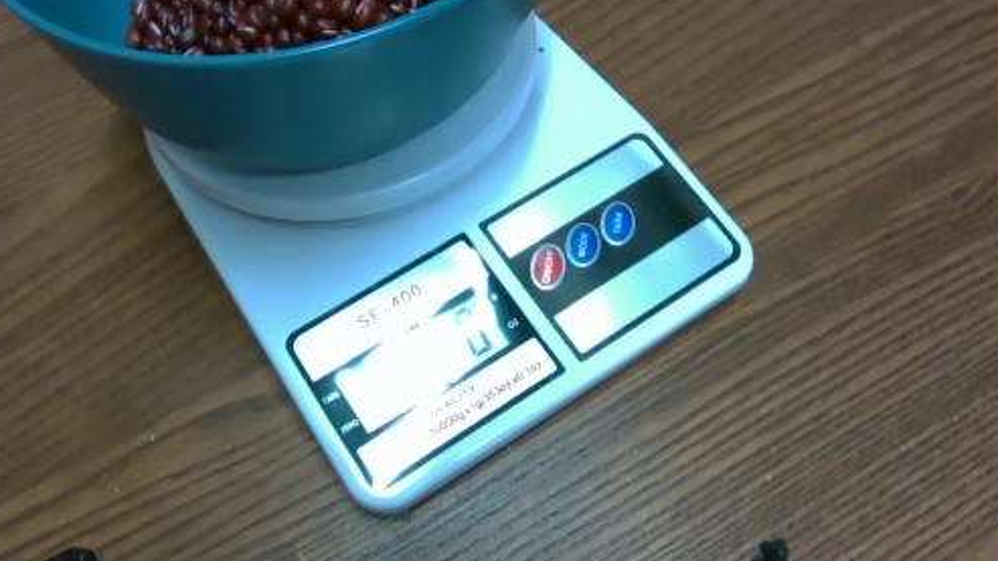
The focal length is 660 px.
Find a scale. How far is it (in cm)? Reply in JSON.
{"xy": [462, 272], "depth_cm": 21.1}
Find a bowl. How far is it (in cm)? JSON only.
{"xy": [300, 110], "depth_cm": 15.9}
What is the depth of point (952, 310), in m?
0.218
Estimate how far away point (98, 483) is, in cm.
21.2
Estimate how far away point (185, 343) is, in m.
0.230
